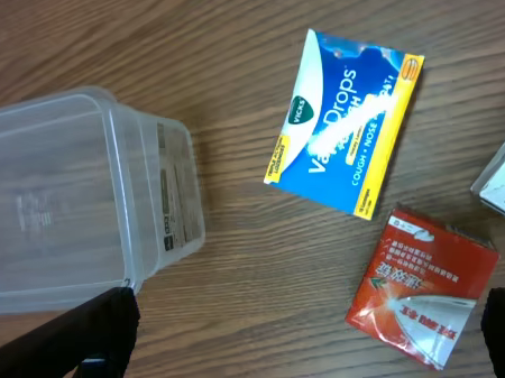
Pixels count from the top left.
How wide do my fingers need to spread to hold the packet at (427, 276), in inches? Around 2.7 in.
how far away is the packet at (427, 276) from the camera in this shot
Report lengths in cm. Around 23.4 cm.
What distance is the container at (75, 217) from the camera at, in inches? Around 13.7 in.
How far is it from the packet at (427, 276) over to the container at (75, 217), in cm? Around 32.2 cm.
